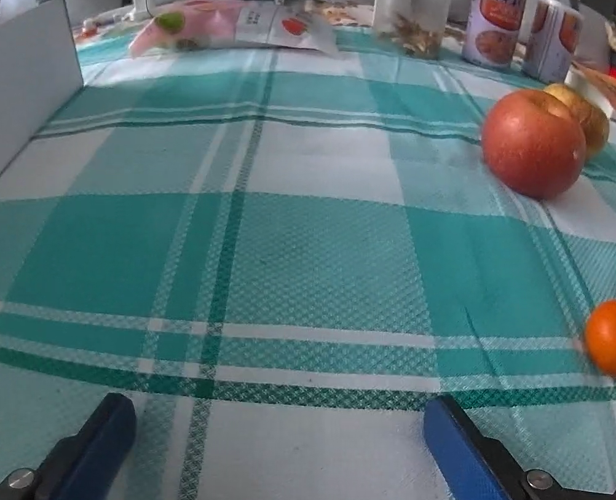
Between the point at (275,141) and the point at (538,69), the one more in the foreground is the point at (275,141).
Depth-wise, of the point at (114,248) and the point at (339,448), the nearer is the point at (339,448).
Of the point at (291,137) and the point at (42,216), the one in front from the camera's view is the point at (42,216).
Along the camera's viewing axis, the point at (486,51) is 371 mm out.
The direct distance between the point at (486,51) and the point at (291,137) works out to 319 mm.
